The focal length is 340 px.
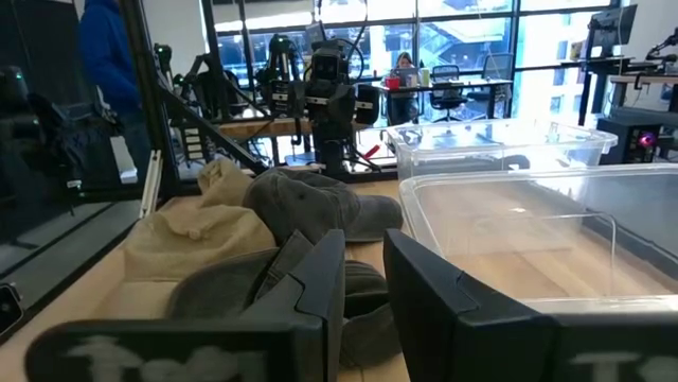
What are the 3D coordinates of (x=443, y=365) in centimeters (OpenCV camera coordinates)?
(2.0, 3.3, 6.5)

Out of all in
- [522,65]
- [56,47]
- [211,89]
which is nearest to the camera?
[211,89]

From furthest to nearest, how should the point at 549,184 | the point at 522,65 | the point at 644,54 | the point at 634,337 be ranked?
the point at 522,65 > the point at 644,54 > the point at 549,184 > the point at 634,337

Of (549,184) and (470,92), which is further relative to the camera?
(470,92)

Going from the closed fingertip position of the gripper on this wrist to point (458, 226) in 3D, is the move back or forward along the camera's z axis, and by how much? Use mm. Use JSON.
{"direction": "forward", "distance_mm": 325}

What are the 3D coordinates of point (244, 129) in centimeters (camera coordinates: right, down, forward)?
(-48.2, -31.7, 178.0)

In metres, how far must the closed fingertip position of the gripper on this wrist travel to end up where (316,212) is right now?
0.349

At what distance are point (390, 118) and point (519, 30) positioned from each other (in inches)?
78.62

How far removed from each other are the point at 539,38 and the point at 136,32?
515.3 centimetres

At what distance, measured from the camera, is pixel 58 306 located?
1.332 ft

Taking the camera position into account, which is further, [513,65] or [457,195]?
[513,65]

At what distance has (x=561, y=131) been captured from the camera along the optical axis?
0.465 m

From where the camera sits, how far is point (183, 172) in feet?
2.630

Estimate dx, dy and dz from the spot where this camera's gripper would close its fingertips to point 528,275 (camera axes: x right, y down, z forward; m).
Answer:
(0.217, 0.081, 0.298)

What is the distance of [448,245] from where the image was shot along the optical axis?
447mm

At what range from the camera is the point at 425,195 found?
408mm

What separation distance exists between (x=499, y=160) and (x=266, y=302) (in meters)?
0.440

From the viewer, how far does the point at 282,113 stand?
60.7cm

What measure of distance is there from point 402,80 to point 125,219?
14.765 feet

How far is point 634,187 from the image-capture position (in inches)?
16.35

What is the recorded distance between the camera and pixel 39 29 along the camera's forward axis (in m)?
2.759

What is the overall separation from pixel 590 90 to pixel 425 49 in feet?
6.924

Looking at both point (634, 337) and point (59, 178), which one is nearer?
point (634, 337)

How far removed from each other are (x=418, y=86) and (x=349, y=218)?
15.125ft

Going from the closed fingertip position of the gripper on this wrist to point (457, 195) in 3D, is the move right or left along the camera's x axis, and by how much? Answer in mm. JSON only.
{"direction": "right", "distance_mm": 134}

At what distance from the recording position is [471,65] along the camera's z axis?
4.681 m

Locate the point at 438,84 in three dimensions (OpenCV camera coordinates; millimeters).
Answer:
(1384, -1468, 4722)
